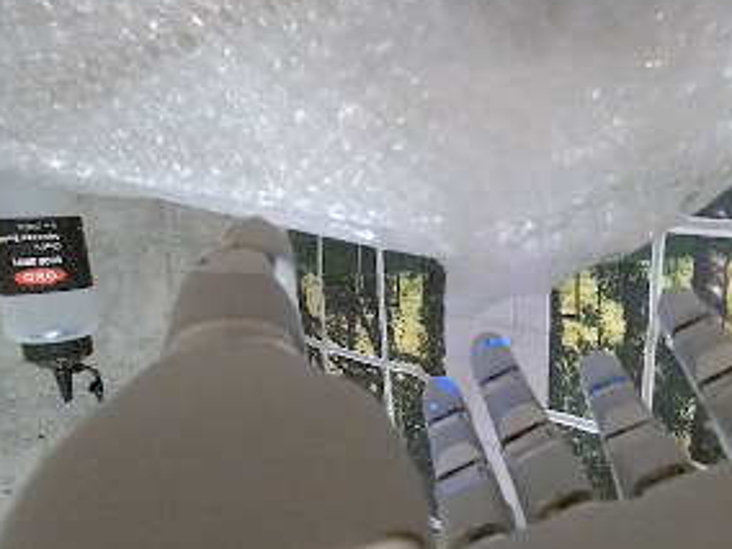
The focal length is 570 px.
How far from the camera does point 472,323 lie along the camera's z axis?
2.215ft

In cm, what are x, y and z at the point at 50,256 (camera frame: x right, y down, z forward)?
(-22.2, -0.7, 49.3)

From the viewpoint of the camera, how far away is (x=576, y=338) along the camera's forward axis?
1.831 feet

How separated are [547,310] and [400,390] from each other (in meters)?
0.281

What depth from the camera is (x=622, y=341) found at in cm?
51.5

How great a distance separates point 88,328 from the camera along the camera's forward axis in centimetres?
51.8

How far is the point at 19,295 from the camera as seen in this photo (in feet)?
1.612

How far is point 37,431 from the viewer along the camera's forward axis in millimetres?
804

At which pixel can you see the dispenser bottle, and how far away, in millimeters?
(34, 269), 490 millimeters

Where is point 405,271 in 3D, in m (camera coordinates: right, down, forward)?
(0.058, -0.001, 0.758)

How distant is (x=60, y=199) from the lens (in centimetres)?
49.5

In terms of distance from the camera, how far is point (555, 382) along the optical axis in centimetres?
58.3
